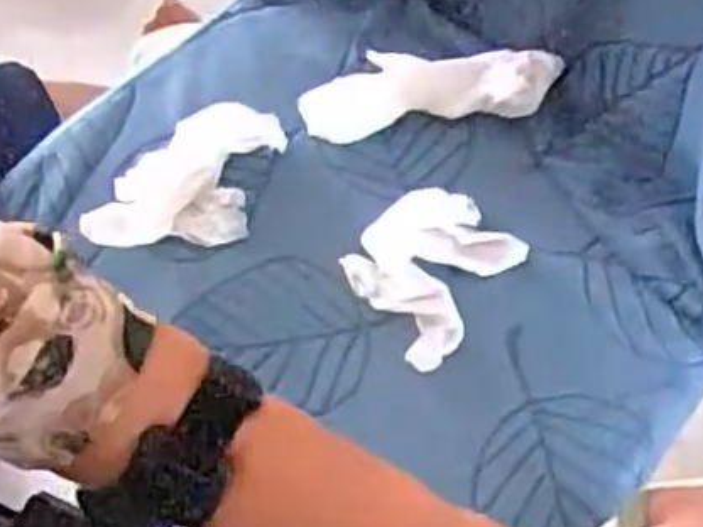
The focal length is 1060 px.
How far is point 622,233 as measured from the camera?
66.2 cm

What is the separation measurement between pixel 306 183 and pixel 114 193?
4.82 inches

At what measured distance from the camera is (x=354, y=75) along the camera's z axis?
0.684m

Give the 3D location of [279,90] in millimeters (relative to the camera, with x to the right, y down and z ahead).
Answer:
(-47, -114, 698)

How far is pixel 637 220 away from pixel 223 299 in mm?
258

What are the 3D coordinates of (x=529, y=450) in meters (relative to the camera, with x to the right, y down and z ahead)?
(0.099, 0.104, 0.601)

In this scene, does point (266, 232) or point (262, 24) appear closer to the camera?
point (266, 232)

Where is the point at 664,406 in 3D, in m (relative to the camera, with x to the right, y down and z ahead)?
(0.182, 0.083, 0.630)

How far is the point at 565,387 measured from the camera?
62.0 centimetres

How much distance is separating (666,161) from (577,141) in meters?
0.056

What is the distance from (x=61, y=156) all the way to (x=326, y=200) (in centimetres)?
16.8

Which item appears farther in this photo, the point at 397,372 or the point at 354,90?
the point at 354,90

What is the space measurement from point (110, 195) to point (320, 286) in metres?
0.137

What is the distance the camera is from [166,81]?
0.697 metres

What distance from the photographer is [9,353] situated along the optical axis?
0.346 metres

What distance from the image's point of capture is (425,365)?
619mm

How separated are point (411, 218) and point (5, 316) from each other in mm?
331

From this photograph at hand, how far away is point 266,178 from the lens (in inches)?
26.04

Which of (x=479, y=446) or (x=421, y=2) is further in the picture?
(x=421, y=2)

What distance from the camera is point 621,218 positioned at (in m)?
0.664

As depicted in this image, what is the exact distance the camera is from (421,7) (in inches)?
27.98
